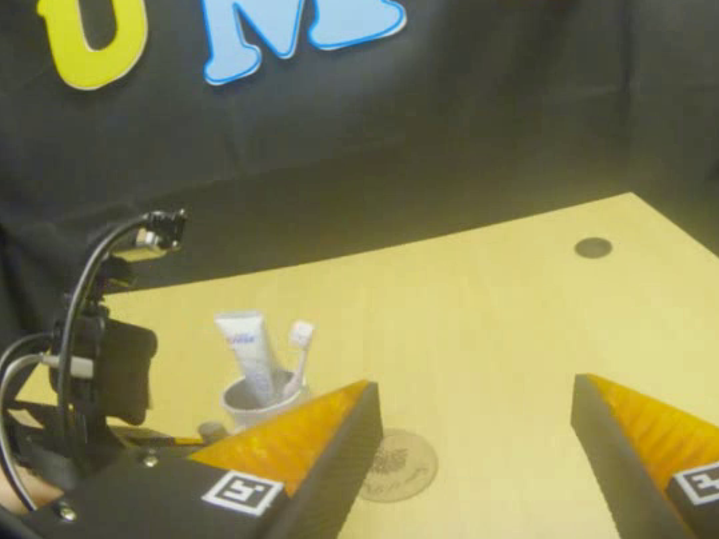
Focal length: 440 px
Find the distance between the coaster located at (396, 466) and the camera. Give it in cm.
34.9 cm
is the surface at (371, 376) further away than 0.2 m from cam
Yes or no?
yes
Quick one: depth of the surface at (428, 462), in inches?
13.5 in
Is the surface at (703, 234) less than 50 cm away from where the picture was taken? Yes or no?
no
